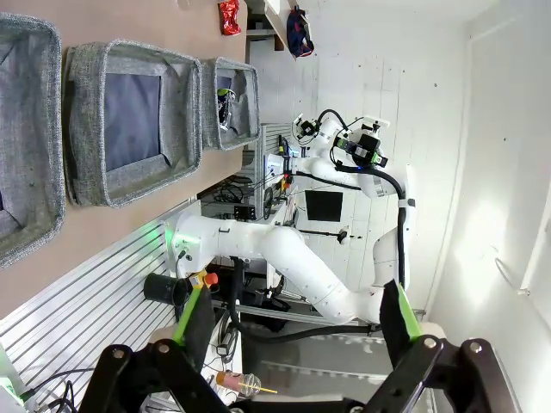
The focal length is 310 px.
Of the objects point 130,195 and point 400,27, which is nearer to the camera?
point 130,195

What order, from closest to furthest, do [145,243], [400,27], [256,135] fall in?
[145,243]
[256,135]
[400,27]

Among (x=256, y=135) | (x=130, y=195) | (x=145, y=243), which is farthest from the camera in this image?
(x=256, y=135)

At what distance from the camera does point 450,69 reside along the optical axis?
295.9cm

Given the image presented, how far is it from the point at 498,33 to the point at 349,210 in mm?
2640

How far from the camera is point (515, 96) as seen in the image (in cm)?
201.9

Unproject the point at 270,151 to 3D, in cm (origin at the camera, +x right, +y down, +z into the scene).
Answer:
(-5.2, -41.1, 214.5)

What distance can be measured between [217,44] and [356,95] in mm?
2923

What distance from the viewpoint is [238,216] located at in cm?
218.8

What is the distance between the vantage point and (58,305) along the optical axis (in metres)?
0.48

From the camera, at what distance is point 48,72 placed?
9.04 inches

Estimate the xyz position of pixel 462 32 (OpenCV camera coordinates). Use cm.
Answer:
(216.7, -210.3, 278.8)

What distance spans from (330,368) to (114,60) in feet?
11.13

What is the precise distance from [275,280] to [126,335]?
5.596 ft

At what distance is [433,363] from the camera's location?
0.278 ft

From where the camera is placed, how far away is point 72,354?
0.51m

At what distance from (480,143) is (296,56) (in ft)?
6.71

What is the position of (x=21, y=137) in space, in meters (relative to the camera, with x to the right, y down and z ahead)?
(-0.290, -0.084, 0.261)

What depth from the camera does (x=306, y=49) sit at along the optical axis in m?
2.56

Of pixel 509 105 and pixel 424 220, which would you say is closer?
pixel 509 105

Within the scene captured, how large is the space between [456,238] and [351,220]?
1272 millimetres

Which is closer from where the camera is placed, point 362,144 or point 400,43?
point 362,144

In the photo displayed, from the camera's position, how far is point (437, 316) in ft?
10.72
